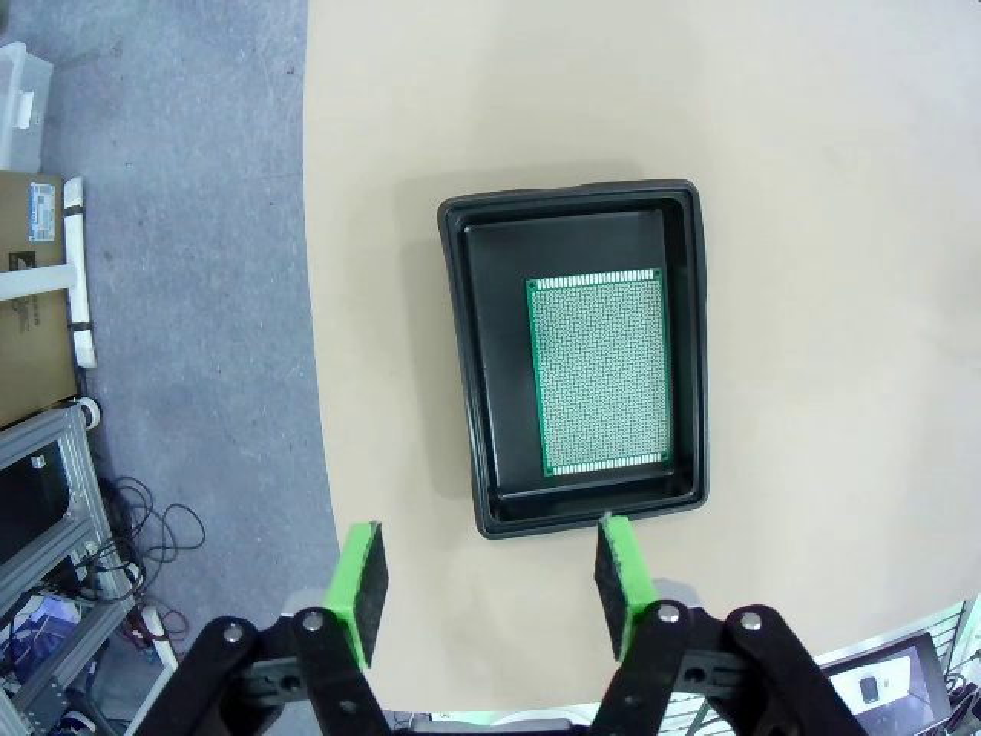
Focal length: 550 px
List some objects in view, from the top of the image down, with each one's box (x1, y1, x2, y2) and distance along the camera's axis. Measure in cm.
cardboard box: [0, 172, 77, 426], 100.1 cm
black plastic tray: [438, 181, 708, 538], 29.8 cm
green perforated circuit board: [526, 268, 671, 475], 31.4 cm
aluminum frame: [0, 405, 135, 736], 109.1 cm

